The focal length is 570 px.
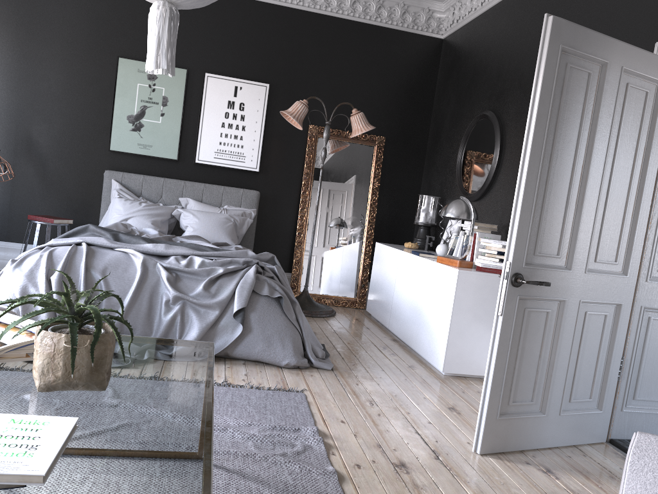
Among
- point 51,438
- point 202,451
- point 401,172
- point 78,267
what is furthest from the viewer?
point 401,172

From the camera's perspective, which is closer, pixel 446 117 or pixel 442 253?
pixel 442 253

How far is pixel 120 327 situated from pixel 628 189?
11.4 ft

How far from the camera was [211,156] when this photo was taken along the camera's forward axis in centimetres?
682

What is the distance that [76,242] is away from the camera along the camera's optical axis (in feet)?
14.6

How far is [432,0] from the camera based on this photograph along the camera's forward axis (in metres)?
7.03

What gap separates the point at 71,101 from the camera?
21.3ft

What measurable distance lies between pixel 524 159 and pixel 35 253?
3568mm

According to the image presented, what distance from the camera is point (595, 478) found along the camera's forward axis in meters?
3.06

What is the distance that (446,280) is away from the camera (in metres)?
4.71

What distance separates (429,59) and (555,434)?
5258 mm

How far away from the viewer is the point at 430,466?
292 centimetres

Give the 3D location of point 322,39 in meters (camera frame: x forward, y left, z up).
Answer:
(6.96, 0.08, 2.67)

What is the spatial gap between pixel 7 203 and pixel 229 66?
9.85 ft

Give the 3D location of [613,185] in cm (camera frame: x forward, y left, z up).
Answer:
(333, -166, 43)

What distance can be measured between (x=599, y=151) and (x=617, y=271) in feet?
2.48

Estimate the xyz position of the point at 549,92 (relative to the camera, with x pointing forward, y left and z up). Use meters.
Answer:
(2.98, -1.15, 0.87)

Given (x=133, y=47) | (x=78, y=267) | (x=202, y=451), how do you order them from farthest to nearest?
(x=133, y=47) → (x=78, y=267) → (x=202, y=451)

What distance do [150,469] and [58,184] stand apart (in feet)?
19.8

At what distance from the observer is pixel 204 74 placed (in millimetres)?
6692

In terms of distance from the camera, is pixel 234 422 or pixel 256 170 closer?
pixel 234 422

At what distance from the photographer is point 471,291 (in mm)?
4554

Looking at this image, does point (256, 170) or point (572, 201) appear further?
point (256, 170)
